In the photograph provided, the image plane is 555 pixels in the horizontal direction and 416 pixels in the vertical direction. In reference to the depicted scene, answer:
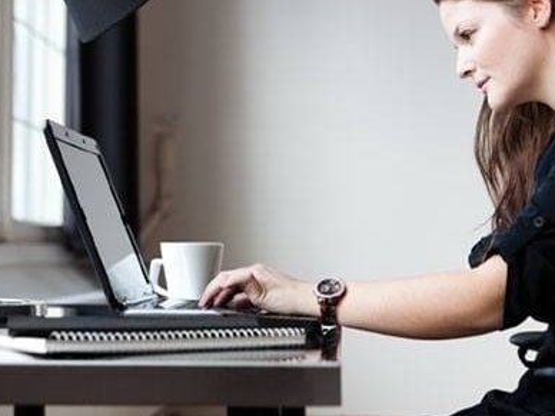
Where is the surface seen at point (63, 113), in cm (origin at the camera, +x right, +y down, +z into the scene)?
(-65, -29, 342)

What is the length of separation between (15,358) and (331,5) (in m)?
2.83

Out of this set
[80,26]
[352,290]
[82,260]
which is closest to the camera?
[352,290]

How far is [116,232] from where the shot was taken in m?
1.69

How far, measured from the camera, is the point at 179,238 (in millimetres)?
3689

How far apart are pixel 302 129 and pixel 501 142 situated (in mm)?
1975

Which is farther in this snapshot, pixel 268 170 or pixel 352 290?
pixel 268 170

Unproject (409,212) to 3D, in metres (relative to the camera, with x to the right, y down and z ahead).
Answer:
(0.43, 0.01, 3.57)

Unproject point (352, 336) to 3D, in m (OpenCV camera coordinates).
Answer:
(0.24, 0.42, 3.58)

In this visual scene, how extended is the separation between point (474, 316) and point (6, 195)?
6.10ft

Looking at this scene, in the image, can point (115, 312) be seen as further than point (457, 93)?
No

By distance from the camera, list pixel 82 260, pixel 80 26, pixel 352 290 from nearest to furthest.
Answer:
pixel 352 290, pixel 80 26, pixel 82 260

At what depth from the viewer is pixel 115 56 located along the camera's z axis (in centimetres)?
342

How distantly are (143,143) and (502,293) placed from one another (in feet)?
8.44

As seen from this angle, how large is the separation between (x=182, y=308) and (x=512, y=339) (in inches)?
21.5

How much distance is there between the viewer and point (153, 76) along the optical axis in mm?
3695

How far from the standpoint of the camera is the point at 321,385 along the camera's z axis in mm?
851

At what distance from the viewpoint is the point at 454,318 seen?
1222mm

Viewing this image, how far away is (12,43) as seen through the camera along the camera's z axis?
2.90 meters

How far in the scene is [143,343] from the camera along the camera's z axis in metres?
0.93

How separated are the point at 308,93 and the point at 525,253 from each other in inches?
97.2

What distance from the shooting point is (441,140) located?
356 cm

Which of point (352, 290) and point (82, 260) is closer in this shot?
point (352, 290)
